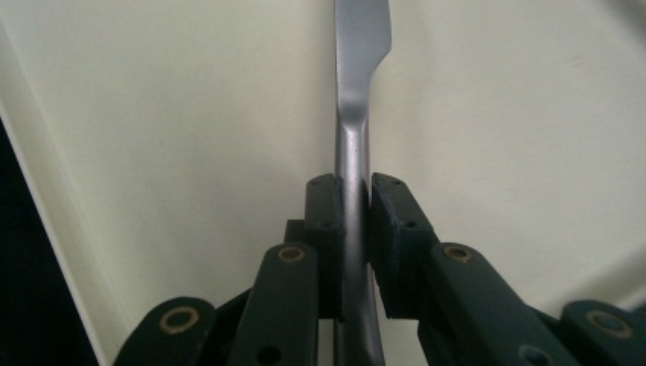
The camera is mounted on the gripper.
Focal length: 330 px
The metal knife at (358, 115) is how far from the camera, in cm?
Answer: 9.7
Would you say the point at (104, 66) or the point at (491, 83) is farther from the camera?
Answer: point at (104, 66)
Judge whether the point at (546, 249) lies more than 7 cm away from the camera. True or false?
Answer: true
